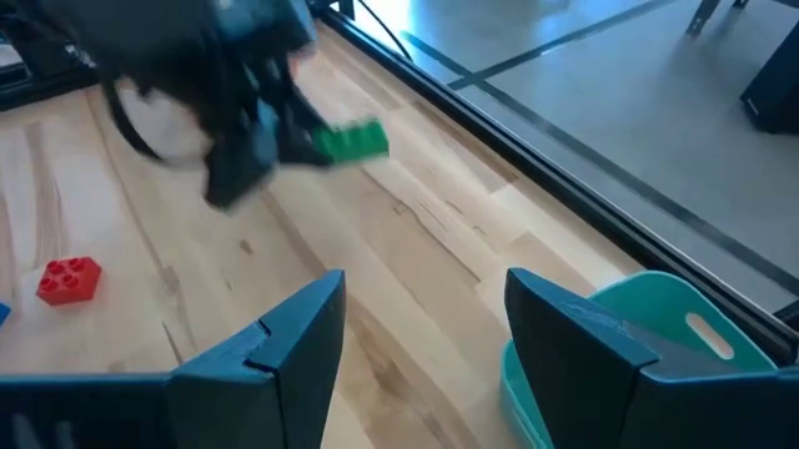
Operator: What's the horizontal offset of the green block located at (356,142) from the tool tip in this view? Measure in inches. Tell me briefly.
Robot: 1.9 inches left, roughly.
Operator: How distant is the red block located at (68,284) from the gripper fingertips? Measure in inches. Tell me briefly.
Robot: 13.6 inches.
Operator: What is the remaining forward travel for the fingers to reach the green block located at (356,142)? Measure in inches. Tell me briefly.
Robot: Close to 10.2 inches.
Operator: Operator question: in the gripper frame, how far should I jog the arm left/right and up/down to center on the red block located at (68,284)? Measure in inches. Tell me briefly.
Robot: Move 10.7 inches left and 4.1 inches down.
